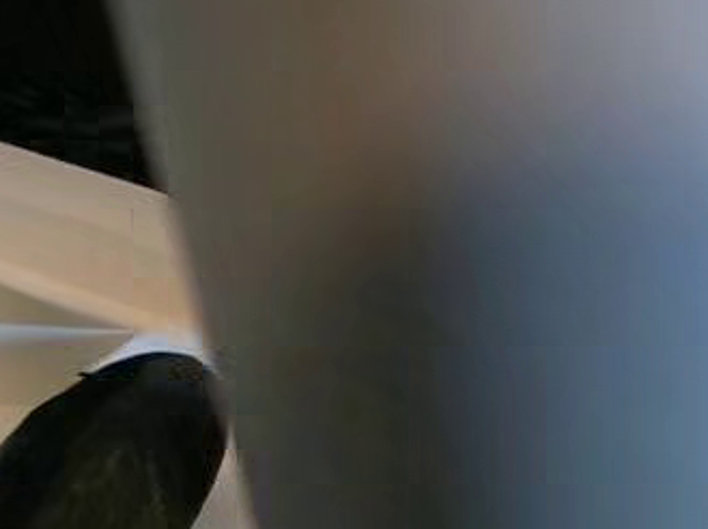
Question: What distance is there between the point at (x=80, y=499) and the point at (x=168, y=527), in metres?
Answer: 0.015 m

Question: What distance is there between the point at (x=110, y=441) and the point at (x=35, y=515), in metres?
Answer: 0.011 m

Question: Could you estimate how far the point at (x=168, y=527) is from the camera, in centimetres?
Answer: 8.0 cm

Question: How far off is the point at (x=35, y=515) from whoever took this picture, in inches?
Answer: 2.5 in

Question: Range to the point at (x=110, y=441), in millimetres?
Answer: 73 mm

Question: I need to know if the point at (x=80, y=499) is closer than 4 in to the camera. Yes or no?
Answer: yes

